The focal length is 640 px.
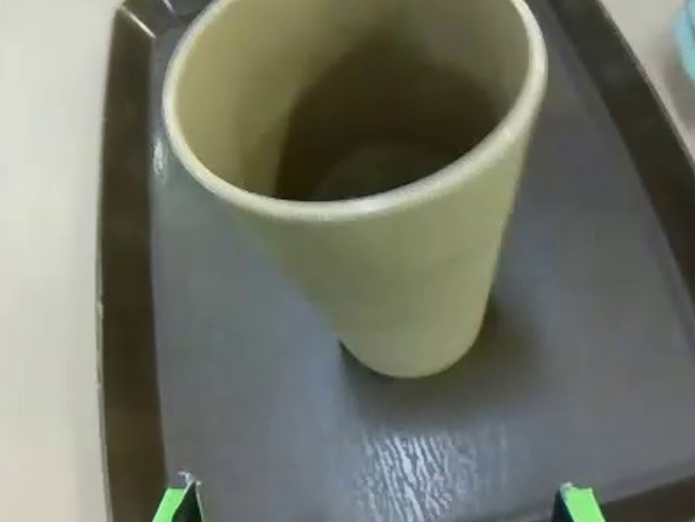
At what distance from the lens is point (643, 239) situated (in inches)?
10.80

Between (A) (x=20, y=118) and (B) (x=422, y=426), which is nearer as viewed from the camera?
(B) (x=422, y=426)

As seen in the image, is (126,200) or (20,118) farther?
(20,118)

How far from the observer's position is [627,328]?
0.844 feet

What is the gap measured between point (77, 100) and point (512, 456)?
1.146 feet

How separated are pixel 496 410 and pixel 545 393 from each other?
0.022m

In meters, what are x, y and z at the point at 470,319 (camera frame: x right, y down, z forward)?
(0.044, 0.021, 0.224)

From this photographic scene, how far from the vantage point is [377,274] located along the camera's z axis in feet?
0.501

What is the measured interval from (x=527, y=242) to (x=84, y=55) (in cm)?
33.5

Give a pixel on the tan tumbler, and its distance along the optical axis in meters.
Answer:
(361,148), 0.240 meters

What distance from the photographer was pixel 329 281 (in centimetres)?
15.8

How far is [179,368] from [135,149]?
13.5 cm

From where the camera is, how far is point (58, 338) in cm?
31.7

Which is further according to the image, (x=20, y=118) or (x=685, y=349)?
(x=20, y=118)

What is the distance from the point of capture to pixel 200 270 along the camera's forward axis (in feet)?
1.018

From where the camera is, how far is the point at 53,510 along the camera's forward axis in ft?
0.901

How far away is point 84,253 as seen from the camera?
13.33 inches

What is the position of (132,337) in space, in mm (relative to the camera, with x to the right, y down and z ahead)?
(-103, 35, 290)
